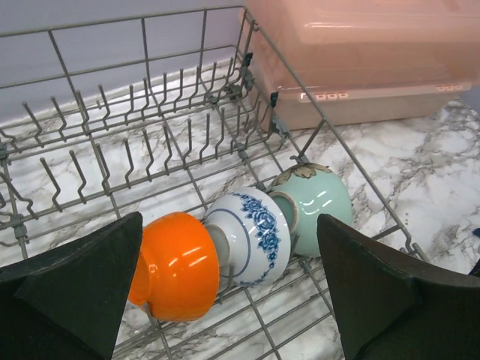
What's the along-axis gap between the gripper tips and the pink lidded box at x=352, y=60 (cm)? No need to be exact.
31 cm
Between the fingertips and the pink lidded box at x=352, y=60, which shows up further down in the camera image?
the fingertips
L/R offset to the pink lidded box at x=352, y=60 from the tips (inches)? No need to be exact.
right 6 in
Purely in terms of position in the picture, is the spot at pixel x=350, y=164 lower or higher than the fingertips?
higher
